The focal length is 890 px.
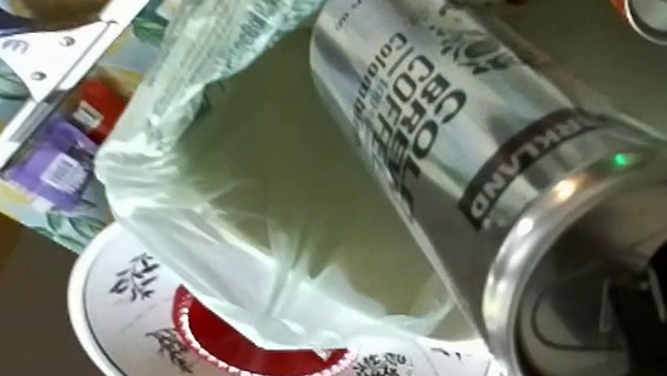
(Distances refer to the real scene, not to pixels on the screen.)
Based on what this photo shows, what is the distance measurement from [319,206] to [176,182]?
0.066 meters

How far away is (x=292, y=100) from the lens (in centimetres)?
45.4

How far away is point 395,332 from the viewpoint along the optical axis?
16.42 inches

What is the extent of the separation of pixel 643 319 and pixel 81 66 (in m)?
0.531

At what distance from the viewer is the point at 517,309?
165mm

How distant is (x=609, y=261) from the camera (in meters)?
0.163

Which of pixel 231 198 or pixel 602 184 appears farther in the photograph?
pixel 231 198

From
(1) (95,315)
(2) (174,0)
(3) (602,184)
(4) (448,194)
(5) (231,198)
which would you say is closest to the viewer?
(3) (602,184)

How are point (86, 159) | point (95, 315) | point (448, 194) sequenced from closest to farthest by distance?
1. point (448, 194)
2. point (86, 159)
3. point (95, 315)

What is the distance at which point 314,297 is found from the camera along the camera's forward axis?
40.7cm

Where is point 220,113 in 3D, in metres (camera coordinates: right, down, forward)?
(-0.048, -0.032, 0.410)

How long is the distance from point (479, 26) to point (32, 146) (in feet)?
1.637

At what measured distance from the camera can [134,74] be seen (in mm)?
632

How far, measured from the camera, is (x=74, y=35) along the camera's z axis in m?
0.598

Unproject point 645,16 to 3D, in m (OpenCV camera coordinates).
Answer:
(0.116, -0.065, 0.322)

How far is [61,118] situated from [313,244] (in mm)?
296

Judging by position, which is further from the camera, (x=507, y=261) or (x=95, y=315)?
(x=95, y=315)

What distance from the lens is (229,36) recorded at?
342 mm

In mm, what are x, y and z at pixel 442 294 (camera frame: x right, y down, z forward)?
(51, 50, 415)

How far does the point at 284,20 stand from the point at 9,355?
824 millimetres

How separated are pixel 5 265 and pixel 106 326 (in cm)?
25.8

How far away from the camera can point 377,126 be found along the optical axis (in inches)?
8.72
